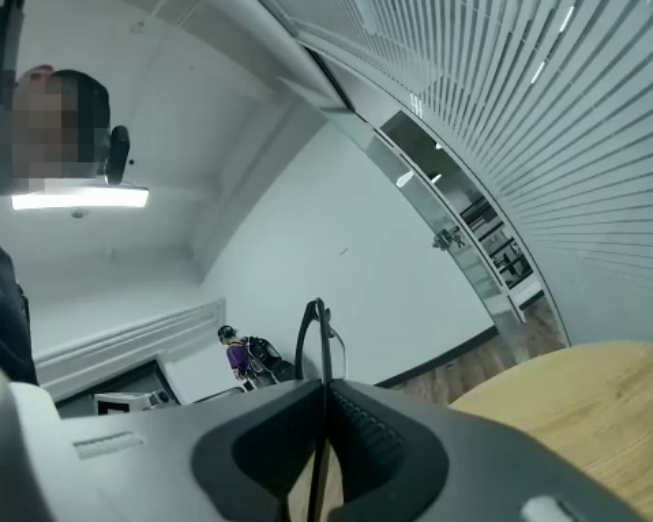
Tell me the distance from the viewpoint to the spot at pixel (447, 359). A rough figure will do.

166 cm

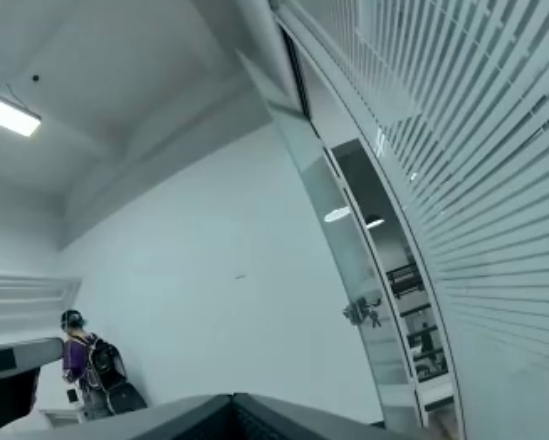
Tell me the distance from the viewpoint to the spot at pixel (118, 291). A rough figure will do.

221 cm

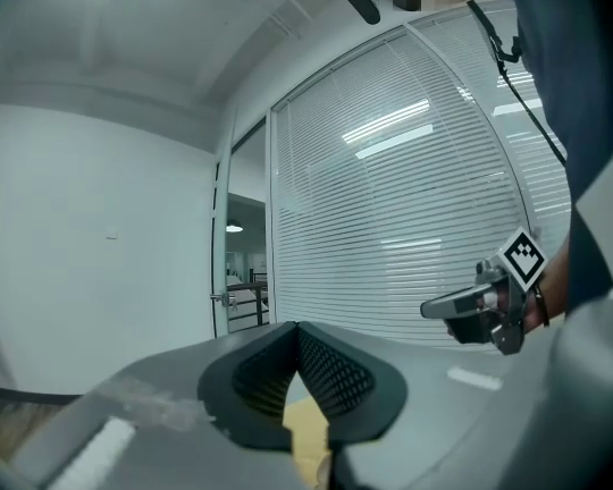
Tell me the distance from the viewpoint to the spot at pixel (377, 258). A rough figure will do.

68 cm

